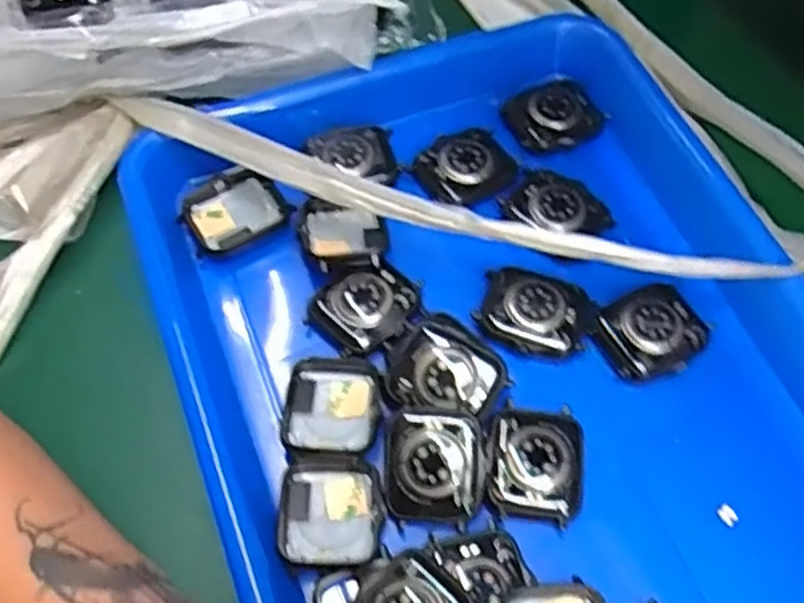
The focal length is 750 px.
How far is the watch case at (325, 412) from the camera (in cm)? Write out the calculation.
Edge pixels: (282, 409), (382, 409)
Real span ≈ 4.0 cm
Span in the image = 382 − 282 = 100 px
Depth = focal length × real span ÷ span in the image = 750 × 4.0 ÷ 100 = 30.0 cm
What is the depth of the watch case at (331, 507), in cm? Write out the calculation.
Edge pixels: (330, 458), (330, 569)
Real span ≈ 4.2 cm
Span in the image = 569 − 458 = 111 px
Depth = focal length × real span ÷ span in the image = 750 × 4.2 ÷ 111 = 28.4 cm
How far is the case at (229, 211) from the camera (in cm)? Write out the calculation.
Edge pixels: (189, 232), (275, 186)
Real span ≈ 4.5 cm
Span in the image = √((275 − 189)² + (232 − 186)²) = 98 px
Depth = focal length × real span ÷ span in the image = 750 × 4.5 ÷ 98 = 34.4 cm
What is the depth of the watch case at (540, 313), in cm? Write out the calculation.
Edge pixels: (482, 299), (587, 331)
Real span ≈ 4.6 cm
Span in the image = √((587 − 482)² + (331 − 299)²) = 110 px
Depth = focal length × real span ÷ span in the image = 750 × 4.6 ÷ 110 = 31.4 cm
